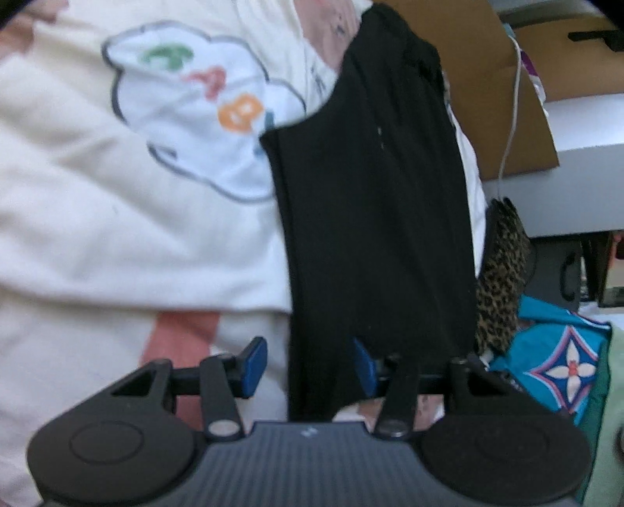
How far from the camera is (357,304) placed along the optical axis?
22.8 cm

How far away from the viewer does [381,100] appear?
0.886 ft

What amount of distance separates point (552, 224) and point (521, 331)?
0.298 meters

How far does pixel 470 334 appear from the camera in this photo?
0.390 metres

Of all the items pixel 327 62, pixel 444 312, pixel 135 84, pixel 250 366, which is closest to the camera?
pixel 250 366

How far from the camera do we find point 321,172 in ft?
0.682

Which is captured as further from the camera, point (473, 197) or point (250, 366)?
point (473, 197)

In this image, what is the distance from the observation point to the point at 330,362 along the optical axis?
19.9 cm

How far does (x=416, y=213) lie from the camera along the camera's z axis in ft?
0.985

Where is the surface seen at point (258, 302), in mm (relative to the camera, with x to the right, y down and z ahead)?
(-33, 18, 176)

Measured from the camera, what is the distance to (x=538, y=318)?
559 mm

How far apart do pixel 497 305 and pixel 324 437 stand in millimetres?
525

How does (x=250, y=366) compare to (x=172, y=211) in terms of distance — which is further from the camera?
(x=172, y=211)

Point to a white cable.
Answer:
(514,102)

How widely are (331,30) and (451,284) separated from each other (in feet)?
1.189

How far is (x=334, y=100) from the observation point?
222 mm

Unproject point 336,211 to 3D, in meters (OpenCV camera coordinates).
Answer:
(0.019, -0.048, 0.215)

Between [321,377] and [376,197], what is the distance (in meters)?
0.163
